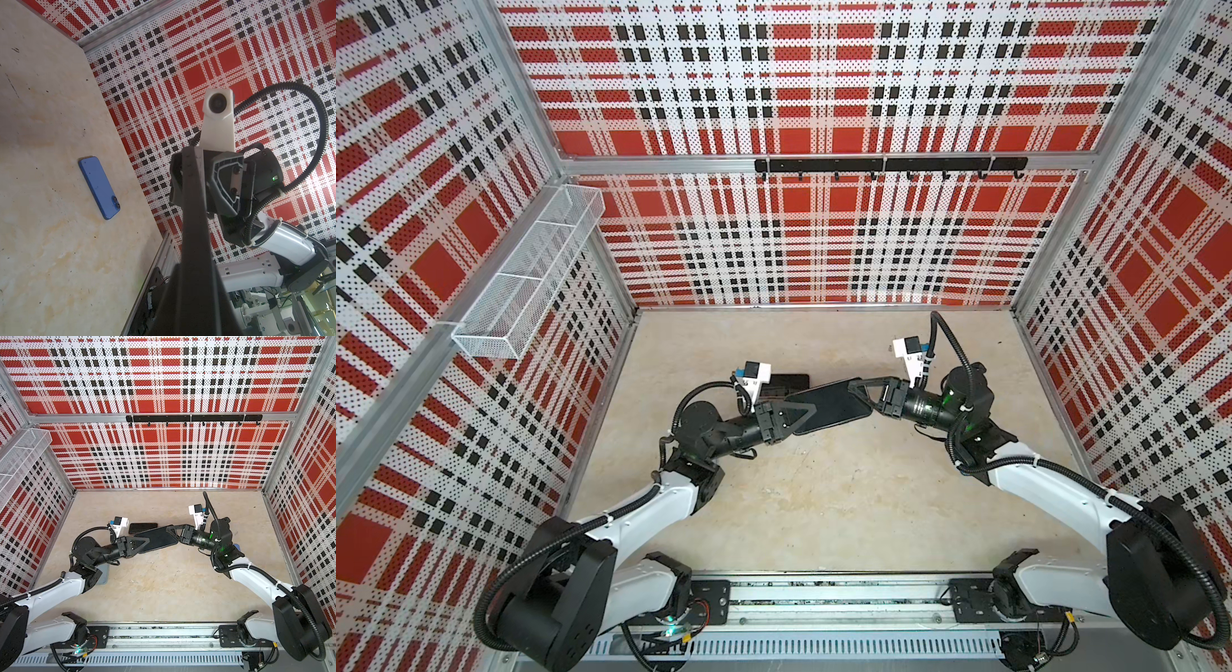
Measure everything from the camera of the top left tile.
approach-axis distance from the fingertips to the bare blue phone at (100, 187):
12.9in
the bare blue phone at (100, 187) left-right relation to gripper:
left
